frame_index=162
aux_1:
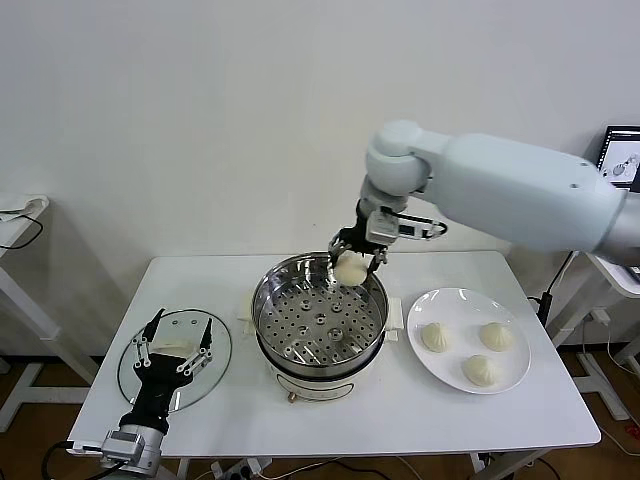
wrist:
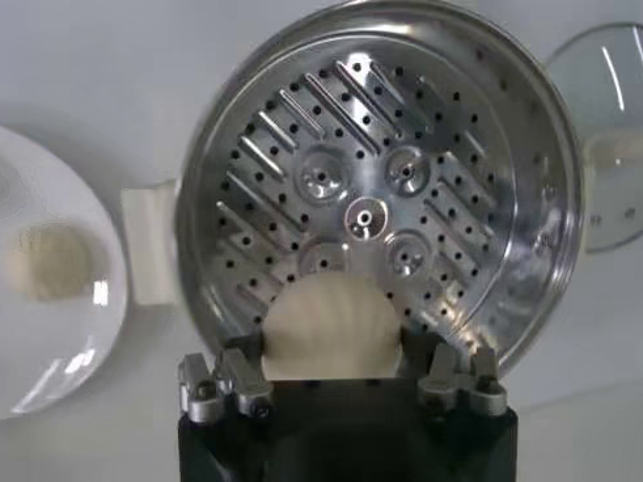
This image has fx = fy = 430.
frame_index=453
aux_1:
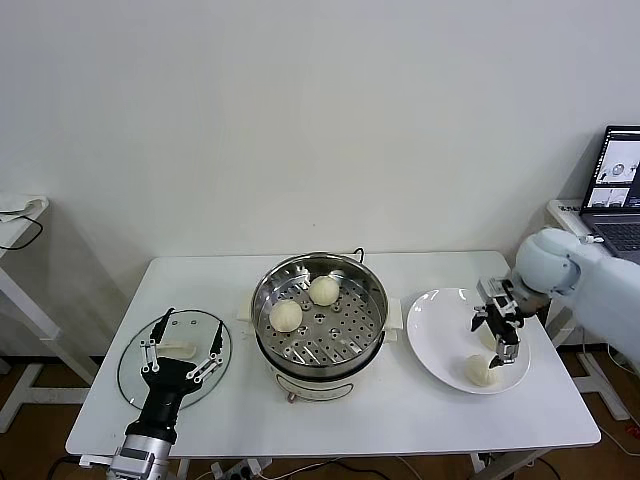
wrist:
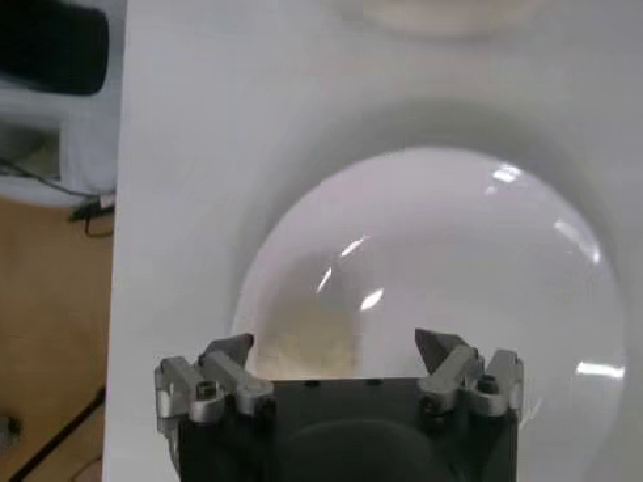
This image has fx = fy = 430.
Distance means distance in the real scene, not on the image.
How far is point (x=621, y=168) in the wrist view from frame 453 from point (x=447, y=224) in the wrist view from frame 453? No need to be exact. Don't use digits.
One hundred sixty-three millimetres
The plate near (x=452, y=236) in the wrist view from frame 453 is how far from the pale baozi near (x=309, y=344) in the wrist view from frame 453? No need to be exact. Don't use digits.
One hundred forty-seven millimetres
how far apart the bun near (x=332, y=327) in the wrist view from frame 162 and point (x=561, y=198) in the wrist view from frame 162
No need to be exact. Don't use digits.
Two hundred twenty-five millimetres
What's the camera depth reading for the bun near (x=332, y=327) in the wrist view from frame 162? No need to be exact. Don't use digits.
Two hundred thirty-one millimetres
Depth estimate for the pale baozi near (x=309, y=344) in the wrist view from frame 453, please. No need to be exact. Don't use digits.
Three hundred forty-two millimetres
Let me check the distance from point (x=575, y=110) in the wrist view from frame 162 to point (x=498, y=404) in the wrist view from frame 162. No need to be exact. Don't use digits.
Five hundred twenty-two millimetres
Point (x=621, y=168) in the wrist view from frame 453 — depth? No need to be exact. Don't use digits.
Three hundred sixty-eight millimetres
